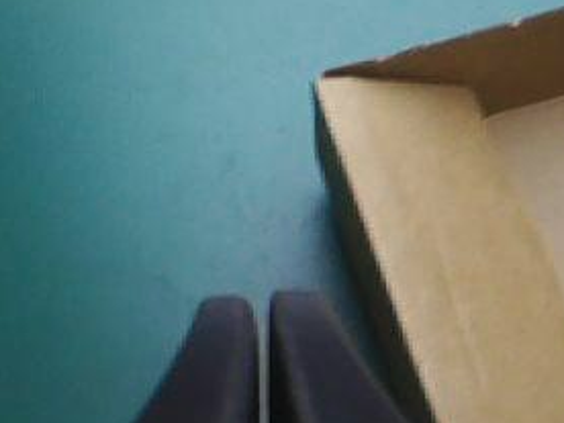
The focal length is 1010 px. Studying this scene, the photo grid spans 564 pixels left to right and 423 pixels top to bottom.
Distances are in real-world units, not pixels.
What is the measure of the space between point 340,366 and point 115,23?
0.48 m

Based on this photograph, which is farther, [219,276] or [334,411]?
[219,276]

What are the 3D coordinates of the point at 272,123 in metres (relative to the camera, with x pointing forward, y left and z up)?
(0.525, 0.005, 0.046)

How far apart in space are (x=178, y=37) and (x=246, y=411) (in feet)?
1.54

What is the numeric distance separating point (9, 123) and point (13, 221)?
56 millimetres

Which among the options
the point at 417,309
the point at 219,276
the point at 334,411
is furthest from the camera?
the point at 219,276

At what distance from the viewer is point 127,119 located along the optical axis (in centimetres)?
52.8

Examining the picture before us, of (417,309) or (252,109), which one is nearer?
(417,309)

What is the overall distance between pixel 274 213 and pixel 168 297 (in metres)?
0.07

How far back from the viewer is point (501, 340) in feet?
1.28

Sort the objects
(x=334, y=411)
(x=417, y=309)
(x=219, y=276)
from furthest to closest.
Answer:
(x=219, y=276) → (x=417, y=309) → (x=334, y=411)

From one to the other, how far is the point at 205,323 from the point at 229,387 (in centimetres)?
1.2

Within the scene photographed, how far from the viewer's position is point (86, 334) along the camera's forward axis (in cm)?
48.7

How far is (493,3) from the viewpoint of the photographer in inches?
21.55

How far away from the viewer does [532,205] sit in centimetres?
50.4

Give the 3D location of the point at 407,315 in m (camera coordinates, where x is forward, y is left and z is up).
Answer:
(0.357, -0.043, -0.036)

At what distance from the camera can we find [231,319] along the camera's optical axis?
0.11 m

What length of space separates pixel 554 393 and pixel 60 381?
22.1 cm

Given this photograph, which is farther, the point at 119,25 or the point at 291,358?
the point at 119,25

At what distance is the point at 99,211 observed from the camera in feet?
1.67

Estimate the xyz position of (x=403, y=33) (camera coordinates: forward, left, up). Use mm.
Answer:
(543, -66, 97)

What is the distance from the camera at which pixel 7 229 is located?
0.51 m

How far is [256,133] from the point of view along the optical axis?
52.3 centimetres
